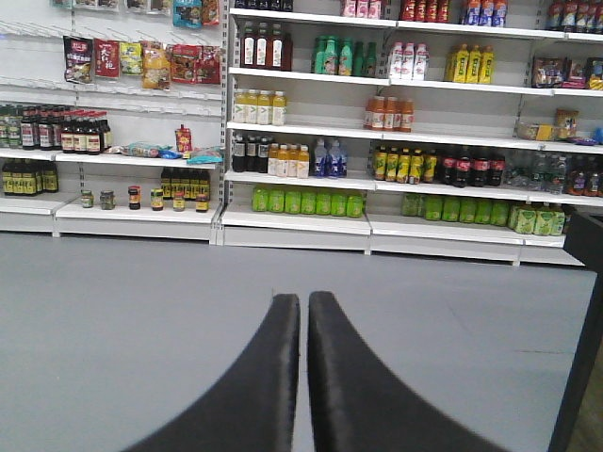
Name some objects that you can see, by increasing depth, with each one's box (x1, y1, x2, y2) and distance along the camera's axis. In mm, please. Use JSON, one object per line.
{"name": "yellow bottle", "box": [257, 90, 272, 125], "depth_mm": 2564}
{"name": "yellow bottle", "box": [271, 91, 287, 126], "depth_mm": 2568}
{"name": "yellow bottle", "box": [465, 45, 481, 84], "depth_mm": 2580}
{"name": "yellow bottle", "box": [452, 44, 469, 83], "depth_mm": 2589}
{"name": "yellow bottle", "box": [479, 45, 495, 84], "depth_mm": 2596}
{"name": "small glass jar", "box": [100, 190, 115, 210], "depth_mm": 2698}
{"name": "small glass jar", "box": [128, 186, 141, 210], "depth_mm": 2713}
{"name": "small glass jar", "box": [81, 190, 94, 208], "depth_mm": 2718}
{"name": "small glass jar", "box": [151, 188, 164, 211], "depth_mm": 2718}
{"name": "red snack bag", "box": [94, 39, 120, 78], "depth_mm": 2734}
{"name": "small glass jar", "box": [173, 191, 186, 212], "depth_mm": 2752}
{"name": "small glass jar", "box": [196, 193, 209, 213], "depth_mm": 2760}
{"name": "red snack bag", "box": [196, 46, 221, 84], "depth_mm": 2769}
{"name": "green soda bottle", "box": [285, 190, 302, 215], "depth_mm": 2816}
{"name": "green soda bottle", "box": [316, 190, 331, 216], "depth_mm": 2826}
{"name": "green soda bottle", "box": [459, 197, 477, 223], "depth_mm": 2855}
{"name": "green soda bottle", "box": [425, 195, 444, 220], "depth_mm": 2856}
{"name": "green soda bottle", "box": [442, 196, 461, 222], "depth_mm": 2858}
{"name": "green soda bottle", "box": [475, 199, 493, 224], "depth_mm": 2875}
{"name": "green soda bottle", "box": [490, 200, 510, 227], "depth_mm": 2881}

